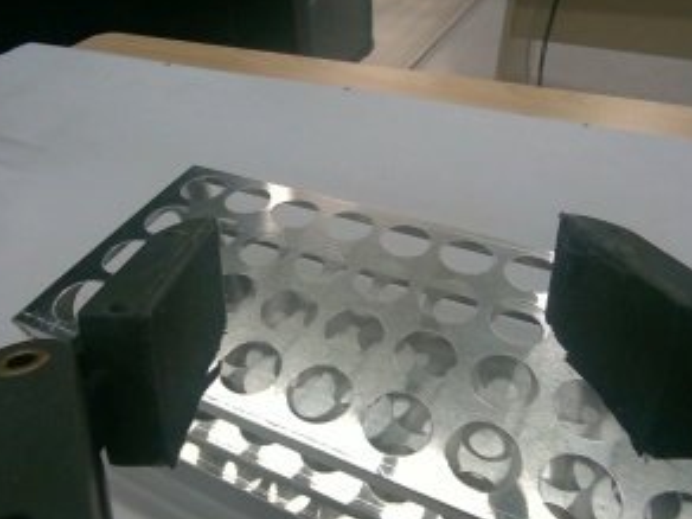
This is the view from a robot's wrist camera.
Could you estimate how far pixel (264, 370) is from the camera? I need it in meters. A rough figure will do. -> 0.15 meters.
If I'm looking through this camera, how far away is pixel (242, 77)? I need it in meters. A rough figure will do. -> 0.49 meters.
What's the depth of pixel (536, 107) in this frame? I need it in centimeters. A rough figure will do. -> 45 centimeters.
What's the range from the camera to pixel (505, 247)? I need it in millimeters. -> 188 millimeters.
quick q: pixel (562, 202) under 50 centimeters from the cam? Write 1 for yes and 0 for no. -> 1
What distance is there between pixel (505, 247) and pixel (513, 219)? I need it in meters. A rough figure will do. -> 0.14 meters.
